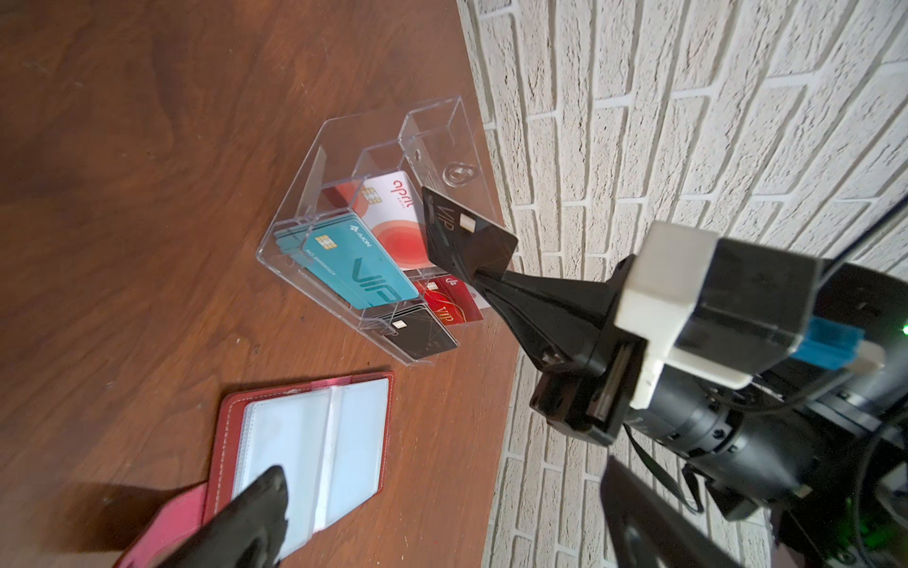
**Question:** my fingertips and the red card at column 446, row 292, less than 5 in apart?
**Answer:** No.

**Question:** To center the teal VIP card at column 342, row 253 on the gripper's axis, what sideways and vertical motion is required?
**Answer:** 2.4 in left / 0.9 in up.

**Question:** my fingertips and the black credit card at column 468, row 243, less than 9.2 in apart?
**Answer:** Yes.

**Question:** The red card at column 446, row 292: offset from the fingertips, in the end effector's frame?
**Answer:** 0.1 in right / 1.4 in down / 7.4 in forward.

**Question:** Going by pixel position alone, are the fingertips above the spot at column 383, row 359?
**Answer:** No.

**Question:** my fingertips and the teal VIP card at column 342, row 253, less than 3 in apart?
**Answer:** No.

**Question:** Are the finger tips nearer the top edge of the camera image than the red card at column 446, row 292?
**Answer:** No.

